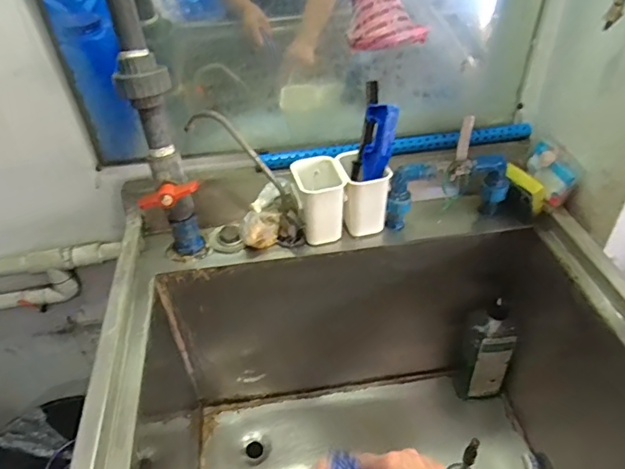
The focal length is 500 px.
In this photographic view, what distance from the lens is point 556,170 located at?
2.670ft

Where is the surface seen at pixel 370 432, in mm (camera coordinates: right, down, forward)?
(120, 411, 1030)

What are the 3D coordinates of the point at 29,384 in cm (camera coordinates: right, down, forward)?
(-68.6, 36.3, 121.1)

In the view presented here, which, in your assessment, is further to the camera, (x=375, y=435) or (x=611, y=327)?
(x=375, y=435)

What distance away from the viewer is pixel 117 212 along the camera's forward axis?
2.978 feet

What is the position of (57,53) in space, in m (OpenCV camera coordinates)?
(-0.370, -0.263, 0.730)

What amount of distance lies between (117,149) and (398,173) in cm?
46.7

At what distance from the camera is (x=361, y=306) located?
1075mm

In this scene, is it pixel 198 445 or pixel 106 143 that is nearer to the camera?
pixel 106 143

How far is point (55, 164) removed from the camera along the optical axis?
86.9 centimetres

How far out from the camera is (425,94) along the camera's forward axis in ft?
2.806

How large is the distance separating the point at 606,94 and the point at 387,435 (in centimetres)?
74.2

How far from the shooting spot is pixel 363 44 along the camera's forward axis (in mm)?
420

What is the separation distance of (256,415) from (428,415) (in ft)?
1.171

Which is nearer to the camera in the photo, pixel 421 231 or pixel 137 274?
pixel 137 274

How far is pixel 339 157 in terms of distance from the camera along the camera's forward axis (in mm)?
795

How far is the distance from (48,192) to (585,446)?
1.087 m

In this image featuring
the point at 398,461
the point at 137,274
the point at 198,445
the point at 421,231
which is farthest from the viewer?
the point at 198,445

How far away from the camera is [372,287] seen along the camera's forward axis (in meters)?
1.056

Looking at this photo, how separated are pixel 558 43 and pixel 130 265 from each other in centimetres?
75.0

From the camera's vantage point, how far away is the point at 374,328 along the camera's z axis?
1072mm

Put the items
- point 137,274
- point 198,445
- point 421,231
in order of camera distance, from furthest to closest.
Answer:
point 198,445
point 421,231
point 137,274

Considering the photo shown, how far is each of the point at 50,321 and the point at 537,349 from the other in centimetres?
99.6
